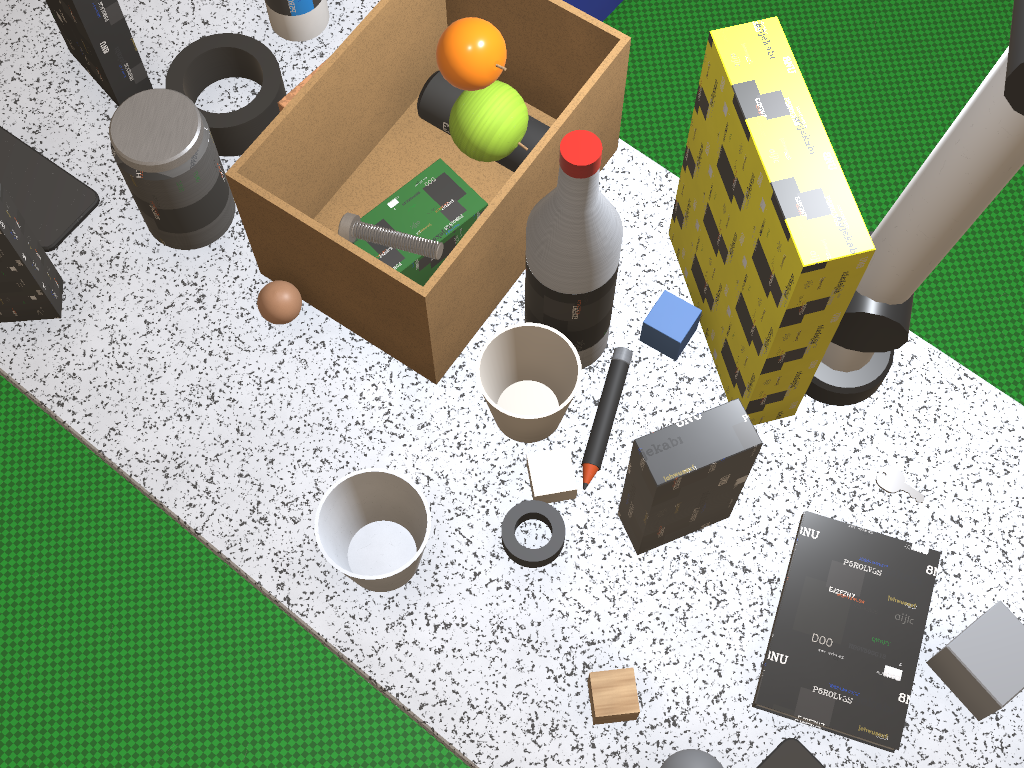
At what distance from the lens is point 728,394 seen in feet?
3.961

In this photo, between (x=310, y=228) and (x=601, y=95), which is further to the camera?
(x=601, y=95)

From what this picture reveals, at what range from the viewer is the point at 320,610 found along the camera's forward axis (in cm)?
114.0

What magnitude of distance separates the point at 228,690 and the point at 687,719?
3.633ft

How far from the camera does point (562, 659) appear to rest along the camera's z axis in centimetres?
112.4

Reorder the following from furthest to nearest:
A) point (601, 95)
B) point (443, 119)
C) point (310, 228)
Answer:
point (443, 119) → point (601, 95) → point (310, 228)

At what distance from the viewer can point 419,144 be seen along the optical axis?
132.1 cm

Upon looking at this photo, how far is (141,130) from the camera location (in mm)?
1158

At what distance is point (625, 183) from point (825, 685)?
50.1 cm

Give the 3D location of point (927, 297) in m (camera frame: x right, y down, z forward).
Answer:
(0.697, -0.145, 2.300)

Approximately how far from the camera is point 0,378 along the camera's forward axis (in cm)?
224.4

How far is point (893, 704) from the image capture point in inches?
43.03

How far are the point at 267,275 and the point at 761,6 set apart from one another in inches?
62.03

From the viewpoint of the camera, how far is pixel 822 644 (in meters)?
1.112

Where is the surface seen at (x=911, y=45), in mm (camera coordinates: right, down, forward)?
(731, -619, 2508)

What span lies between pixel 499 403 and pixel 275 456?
201 mm

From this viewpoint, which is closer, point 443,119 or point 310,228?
point 310,228

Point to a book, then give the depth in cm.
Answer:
(848, 631), 111.7 cm

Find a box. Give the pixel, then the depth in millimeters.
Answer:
(764,221), 991 millimeters
